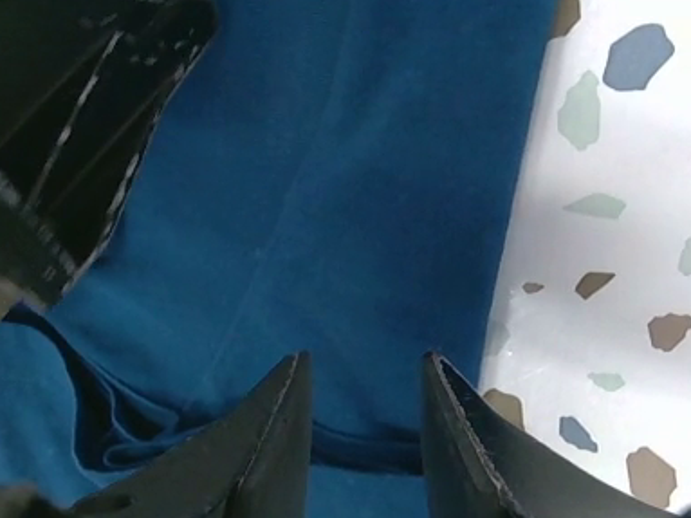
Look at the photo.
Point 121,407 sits 0.231 m from the camera.
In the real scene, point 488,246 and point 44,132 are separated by 0.103 m, point to point.
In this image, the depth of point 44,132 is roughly 0.141 m.
